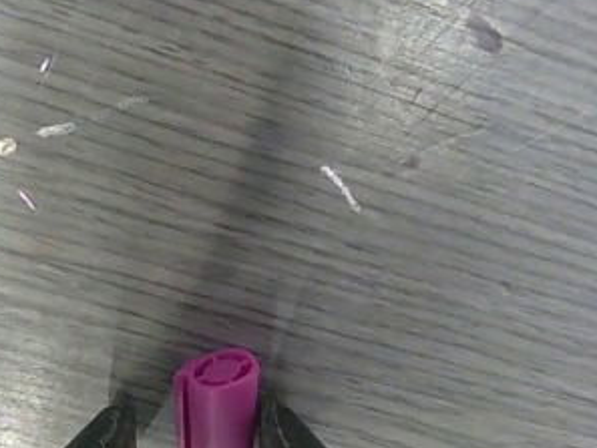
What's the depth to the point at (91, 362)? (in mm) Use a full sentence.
From the viewpoint of this photo, the point at (91, 362) is 137 mm away.
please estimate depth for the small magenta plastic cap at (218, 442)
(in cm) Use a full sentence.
The distance from the camera to the small magenta plastic cap at (218, 442) is 13.8 cm.
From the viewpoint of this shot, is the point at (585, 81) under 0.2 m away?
yes
